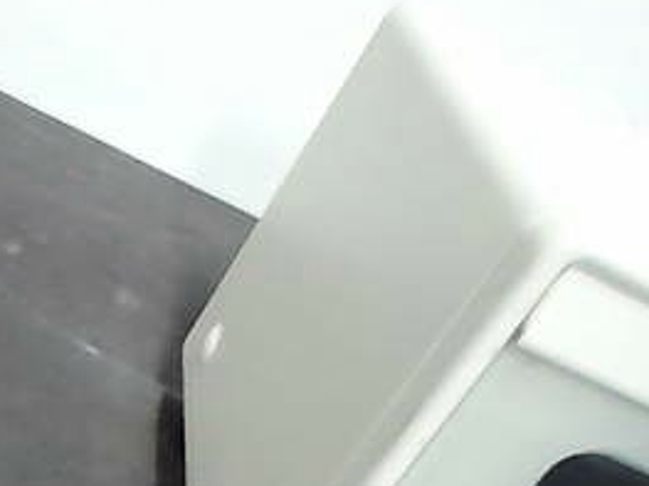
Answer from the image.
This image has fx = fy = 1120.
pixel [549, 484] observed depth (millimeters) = 296
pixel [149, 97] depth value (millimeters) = 717
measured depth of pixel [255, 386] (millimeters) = 386
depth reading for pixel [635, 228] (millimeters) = 291
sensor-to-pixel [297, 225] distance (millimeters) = 417
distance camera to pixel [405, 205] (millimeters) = 336
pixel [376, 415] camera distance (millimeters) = 294
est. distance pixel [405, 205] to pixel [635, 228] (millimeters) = 70
